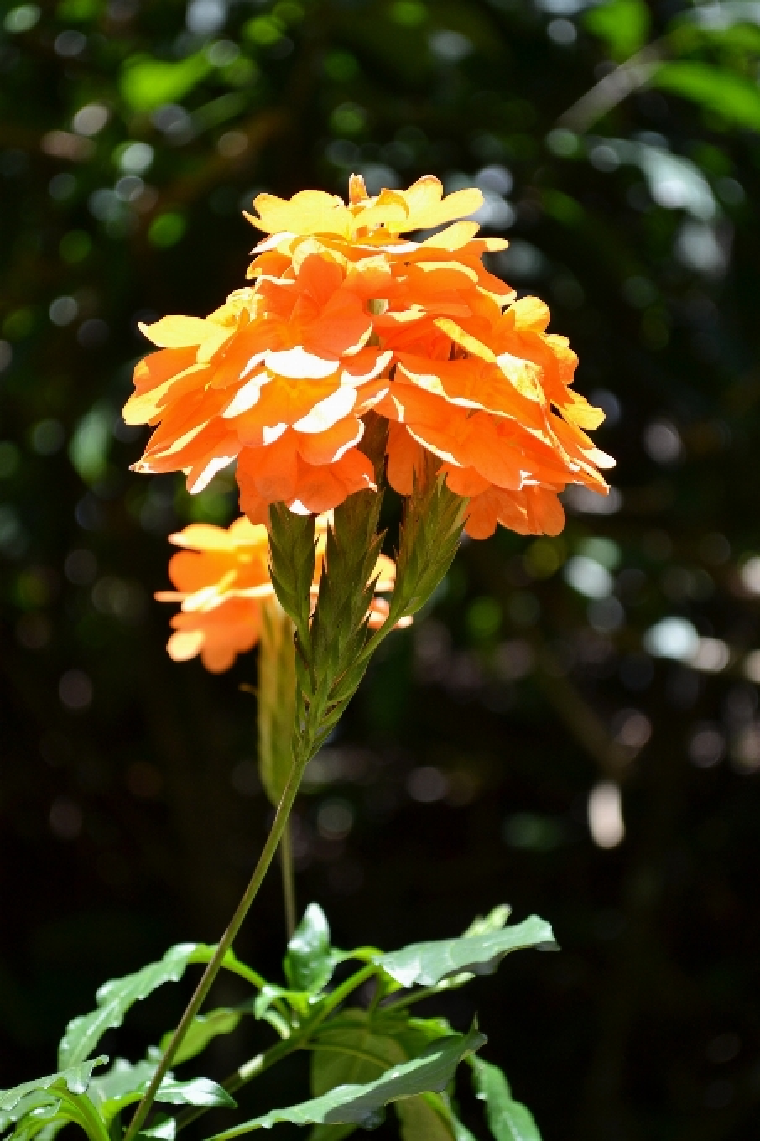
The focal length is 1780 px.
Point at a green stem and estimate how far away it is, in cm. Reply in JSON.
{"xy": [282, 1046], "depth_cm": 37.0}
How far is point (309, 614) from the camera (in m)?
0.332
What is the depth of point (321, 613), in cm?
32.6
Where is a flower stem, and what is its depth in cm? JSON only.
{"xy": [222, 947], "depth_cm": 32.6}
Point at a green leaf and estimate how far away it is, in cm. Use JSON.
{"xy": [128, 995], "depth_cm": 38.8}
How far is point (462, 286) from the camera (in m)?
0.321
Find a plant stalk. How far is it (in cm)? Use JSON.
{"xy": [289, 880], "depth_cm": 41.1}
